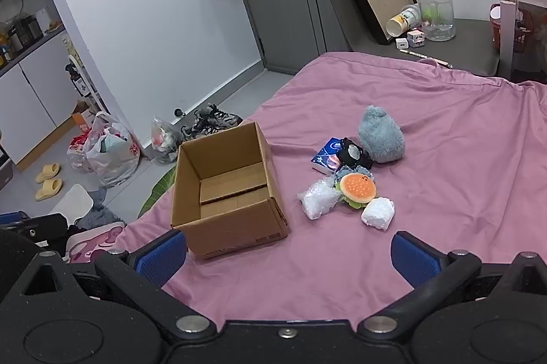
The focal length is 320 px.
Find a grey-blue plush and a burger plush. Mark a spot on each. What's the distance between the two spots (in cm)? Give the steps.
Grey-blue plush: at (381, 134), depth ~ 51.6 cm
Burger plush: at (358, 188), depth ~ 48.0 cm
Gap in the image plane ~ 9.7 cm
Depth gap = 51.6 - 48.0 = 3.6 cm
Total distance = sqrt(gap in the image plane**2 + depth gap**2) = sqrt(9.7**2 + 3.6**2) = 10.3 cm
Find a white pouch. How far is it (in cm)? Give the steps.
Position in the image: (377, 212)
Edges: (371, 227), (386, 197)
Size in the image = sqrt((386 - 371)**2 + (227 - 197)**2) = 34 px
Real size ~ 4.9 cm
Depth = focal length * real size / size in the image = 320 * 4.9 / 34 = 46.1 cm
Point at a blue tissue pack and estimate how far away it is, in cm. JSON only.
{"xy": [326, 154], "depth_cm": 57.9}
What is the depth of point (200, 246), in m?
0.466
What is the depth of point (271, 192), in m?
0.443
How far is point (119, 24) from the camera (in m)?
1.244
